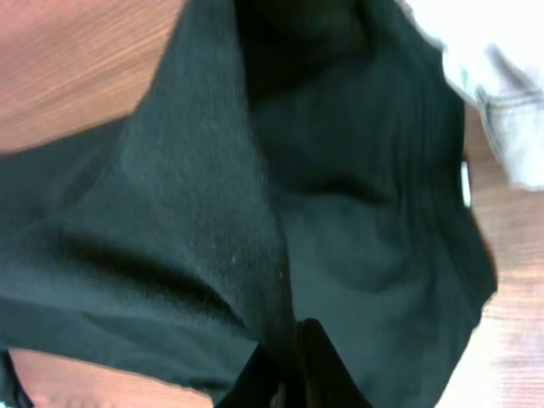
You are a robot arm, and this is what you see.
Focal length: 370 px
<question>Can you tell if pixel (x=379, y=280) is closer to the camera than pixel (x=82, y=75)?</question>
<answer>yep</answer>
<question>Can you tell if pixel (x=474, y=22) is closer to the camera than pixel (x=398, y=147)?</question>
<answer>yep</answer>
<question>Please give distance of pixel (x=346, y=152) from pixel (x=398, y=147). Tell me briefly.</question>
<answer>I get 3.6 cm.</answer>
